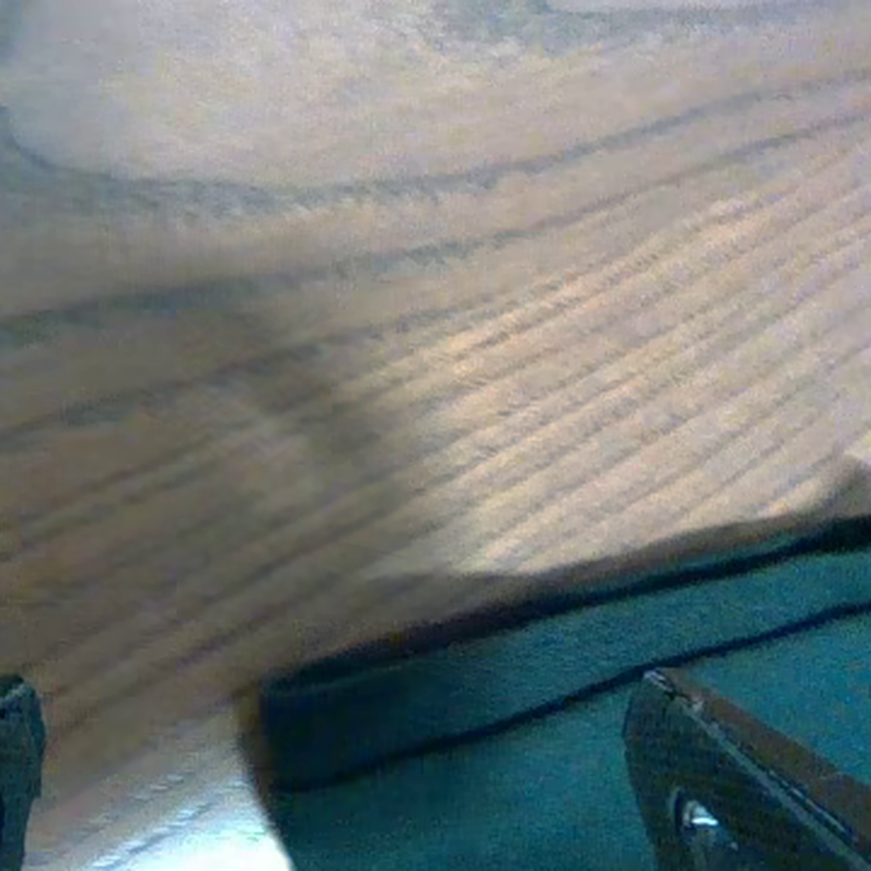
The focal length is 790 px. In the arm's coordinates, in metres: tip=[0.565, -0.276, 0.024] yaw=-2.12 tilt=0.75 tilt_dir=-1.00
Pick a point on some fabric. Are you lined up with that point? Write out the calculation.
Fabric: at (446, 746)
Where the gripper would land if lowered vertically: (267, 692)
Error right in the image ≈ 0.029 m
Error up in the image ≈ -0.009 m
Image right, in the arm's axes = (cos(yaw), sin(yaw)) = (cos(-2.12), sin(-2.12)) = (-0.522, -0.853)
Image up, in the arm's axes = (-sin(yaw), cos(yaw)) = (0.853, -0.522)
Move = error right · image right + error up · image up = 0.029 · (-0.522, -0.853) + (-0.009) · (0.853, -0.522) = (-0.023, -0.020) m
Target = tip + move = (0.565, -0.276) + (-0.023, -0.020) = (0.542, -0.296) m
Length of the move = √((-0.023)² + (-0.020)²) = 0.030 m
Lined up (within 0.02 m)? 0.030 ≥ 0.02, so no
